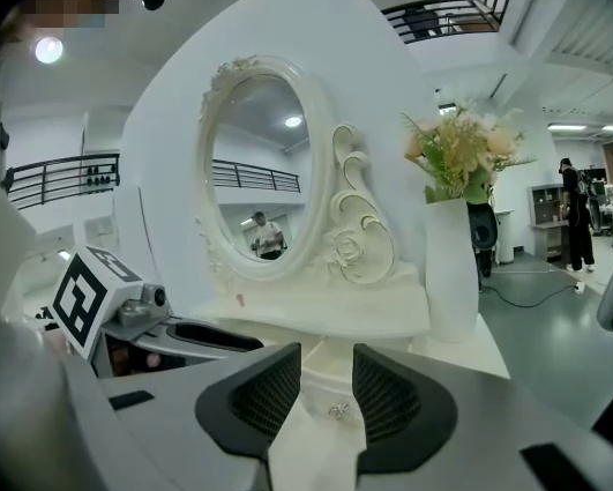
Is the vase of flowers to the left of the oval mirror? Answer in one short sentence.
No, the vase is to the right of the mirror.
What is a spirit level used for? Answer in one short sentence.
A spirit level is used to check whether a surface is perfectly horizontal or vertical.
Depth estimate for pixel [308, 317], please. Use millimetres.
295 millimeters
am i right that pixel [186, 187] is further from camera than pixel [243, 327]
yes
Need the farther of pixel [278, 133] and the knob @ [338, 413] from the camera.
pixel [278, 133]
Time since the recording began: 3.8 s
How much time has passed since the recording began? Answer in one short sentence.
3.8 s have passed since the recording began.
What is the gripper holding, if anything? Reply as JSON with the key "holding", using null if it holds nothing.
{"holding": null}
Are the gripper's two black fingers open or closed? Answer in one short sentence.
The gripper is open.
